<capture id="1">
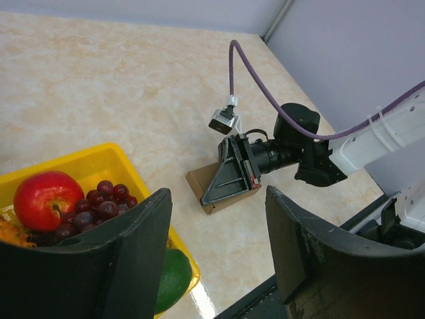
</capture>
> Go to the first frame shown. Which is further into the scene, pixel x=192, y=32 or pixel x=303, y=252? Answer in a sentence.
Of the two, pixel x=192, y=32 and pixel x=303, y=252, the farther is pixel x=192, y=32.
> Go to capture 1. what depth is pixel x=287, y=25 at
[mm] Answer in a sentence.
Looking through the camera, pixel x=287, y=25 is about 952 mm away.
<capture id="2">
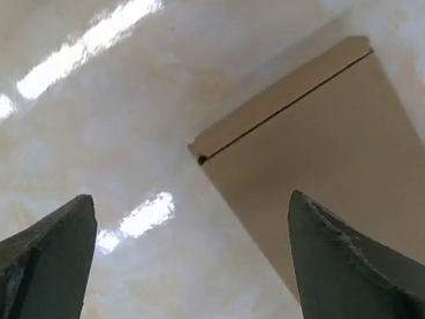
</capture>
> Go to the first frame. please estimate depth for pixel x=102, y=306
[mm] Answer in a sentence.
From the look of it, pixel x=102, y=306 is 68 mm from the camera.
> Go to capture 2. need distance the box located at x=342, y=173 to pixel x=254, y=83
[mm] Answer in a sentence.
distance from the box located at x=342, y=173 to pixel x=254, y=83 is roughly 56 mm
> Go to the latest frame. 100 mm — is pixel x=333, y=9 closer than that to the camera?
no
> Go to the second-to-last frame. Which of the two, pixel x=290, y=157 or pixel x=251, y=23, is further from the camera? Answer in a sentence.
Ranking pixel x=290, y=157 and pixel x=251, y=23 by depth, the farther comes out as pixel x=251, y=23.
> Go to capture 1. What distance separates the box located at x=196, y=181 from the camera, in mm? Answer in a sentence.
The distance between the lens and the box located at x=196, y=181 is 473 mm.
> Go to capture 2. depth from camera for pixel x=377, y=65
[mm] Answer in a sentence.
The distance from the camera to pixel x=377, y=65 is 177 mm.
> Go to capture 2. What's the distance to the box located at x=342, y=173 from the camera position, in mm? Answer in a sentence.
The picture puts the box located at x=342, y=173 at a depth of 189 mm.
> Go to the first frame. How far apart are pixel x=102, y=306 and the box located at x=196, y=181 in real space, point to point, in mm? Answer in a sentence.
The actual distance between pixel x=102, y=306 and the box located at x=196, y=181 is close to 406 mm.
